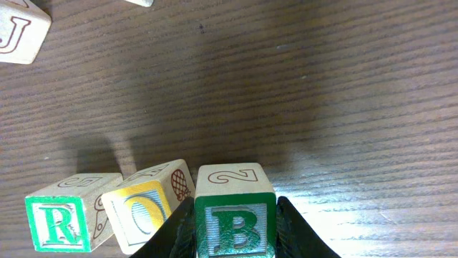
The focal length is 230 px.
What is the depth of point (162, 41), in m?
0.11
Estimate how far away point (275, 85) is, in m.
0.11
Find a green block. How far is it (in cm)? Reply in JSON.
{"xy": [234, 216], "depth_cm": 7.9}
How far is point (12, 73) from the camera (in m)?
0.13
